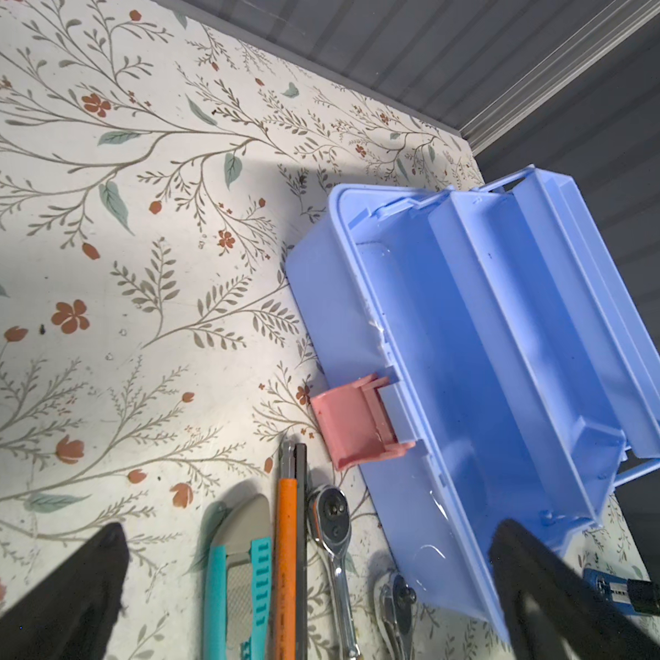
If this picture were projected onto a screen, which side would the light blue tool box near column 465, row 294 be on for the audience in front: left or right?
right

Would a gripper starting at the left edge of the image have more or less risk of hitting the light blue tool box near column 465, row 294 than one at the right edge?
less

